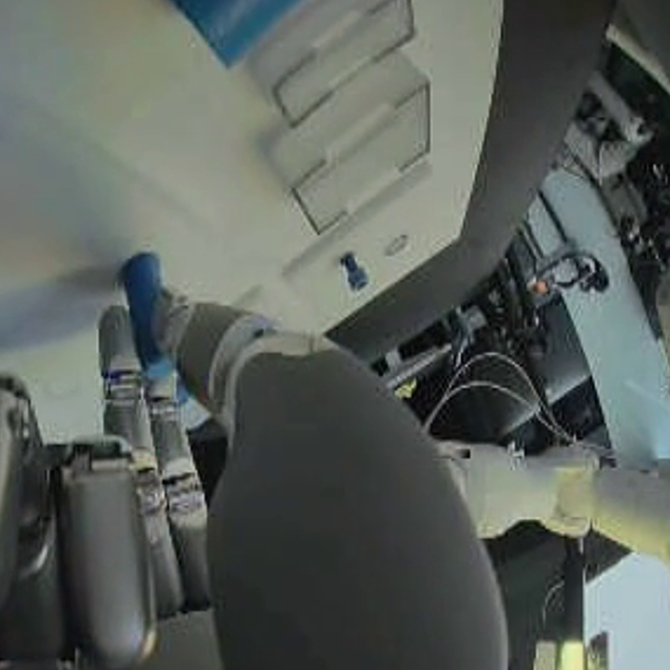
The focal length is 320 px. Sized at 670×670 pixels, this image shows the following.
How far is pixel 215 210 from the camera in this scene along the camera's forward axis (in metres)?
0.135

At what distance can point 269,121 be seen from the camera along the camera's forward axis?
11.7 centimetres

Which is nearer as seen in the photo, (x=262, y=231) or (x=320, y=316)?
(x=262, y=231)

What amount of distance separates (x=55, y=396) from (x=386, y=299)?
352 millimetres

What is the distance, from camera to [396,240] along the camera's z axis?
0.861 ft

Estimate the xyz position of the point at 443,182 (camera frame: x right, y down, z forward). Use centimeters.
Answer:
(8.4, -9.2, 23.4)

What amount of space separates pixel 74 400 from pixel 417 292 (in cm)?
41.4

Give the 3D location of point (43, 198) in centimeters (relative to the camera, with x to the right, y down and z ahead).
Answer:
(-9.3, -4.4, 7.4)

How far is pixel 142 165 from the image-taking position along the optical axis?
96 mm

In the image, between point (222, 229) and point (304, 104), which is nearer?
point (304, 104)

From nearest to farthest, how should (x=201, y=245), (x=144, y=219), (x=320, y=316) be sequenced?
(x=144, y=219)
(x=201, y=245)
(x=320, y=316)

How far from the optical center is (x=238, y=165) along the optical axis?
125 millimetres

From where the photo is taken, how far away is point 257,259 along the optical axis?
7.22 inches

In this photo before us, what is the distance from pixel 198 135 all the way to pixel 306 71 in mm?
42

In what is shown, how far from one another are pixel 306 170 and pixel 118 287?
9.7cm

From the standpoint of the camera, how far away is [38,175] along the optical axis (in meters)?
0.068

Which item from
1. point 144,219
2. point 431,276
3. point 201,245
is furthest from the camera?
point 431,276

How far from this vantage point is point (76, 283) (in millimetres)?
107

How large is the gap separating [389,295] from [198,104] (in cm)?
30.8

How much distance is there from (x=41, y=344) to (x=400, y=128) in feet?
0.631

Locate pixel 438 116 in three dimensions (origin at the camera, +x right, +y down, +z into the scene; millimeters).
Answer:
(63, -99, 171)

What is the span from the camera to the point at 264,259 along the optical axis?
18.8cm
